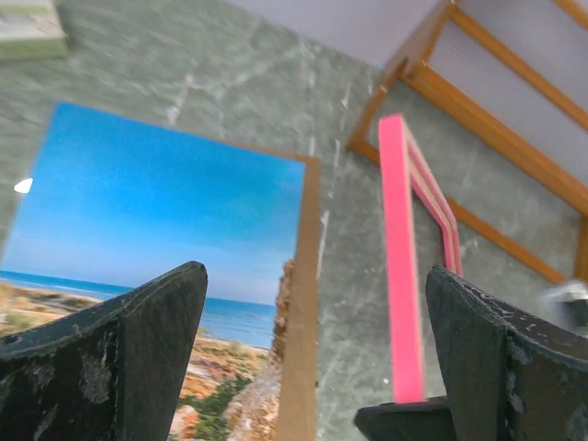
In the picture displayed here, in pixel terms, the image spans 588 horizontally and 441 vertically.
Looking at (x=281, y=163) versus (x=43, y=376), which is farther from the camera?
(x=281, y=163)

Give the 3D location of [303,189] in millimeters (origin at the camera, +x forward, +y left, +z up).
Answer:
(542, -15, 42)

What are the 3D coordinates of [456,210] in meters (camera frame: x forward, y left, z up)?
(0.609, -0.258, 0.015)

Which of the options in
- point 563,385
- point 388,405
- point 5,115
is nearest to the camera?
point 563,385

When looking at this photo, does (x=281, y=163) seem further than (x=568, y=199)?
No

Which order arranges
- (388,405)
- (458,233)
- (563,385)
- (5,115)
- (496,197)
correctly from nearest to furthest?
(563,385) < (388,405) < (5,115) < (458,233) < (496,197)

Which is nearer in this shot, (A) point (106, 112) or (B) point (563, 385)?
(B) point (563, 385)

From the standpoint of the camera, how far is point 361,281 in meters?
0.535

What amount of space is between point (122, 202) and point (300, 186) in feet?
0.716

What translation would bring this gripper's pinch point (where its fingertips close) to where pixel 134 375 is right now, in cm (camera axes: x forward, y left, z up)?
(-5.1, 4.6, -1.9)

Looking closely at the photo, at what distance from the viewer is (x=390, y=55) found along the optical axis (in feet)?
2.052

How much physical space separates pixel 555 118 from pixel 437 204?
236 millimetres

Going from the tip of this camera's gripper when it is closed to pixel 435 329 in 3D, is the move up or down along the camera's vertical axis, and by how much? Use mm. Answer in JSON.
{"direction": "down", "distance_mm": 19}

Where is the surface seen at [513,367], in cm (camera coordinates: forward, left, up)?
(7.5, -4.4, -2.9)

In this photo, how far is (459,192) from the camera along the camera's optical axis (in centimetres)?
63.4

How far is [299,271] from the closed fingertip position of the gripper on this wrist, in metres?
0.361

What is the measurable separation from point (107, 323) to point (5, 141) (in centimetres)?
46.1

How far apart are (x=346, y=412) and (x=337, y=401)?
1.8cm

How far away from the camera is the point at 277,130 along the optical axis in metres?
0.560

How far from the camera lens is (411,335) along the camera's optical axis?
27.7 cm

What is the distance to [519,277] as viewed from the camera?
0.627m

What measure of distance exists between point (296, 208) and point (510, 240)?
1.206 feet

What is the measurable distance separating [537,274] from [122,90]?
689 millimetres

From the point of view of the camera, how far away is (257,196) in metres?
0.519

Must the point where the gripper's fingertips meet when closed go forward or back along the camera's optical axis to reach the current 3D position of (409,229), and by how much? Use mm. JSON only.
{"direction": "forward", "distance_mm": 156}

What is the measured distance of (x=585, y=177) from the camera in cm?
58.8

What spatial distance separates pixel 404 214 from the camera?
0.311 meters
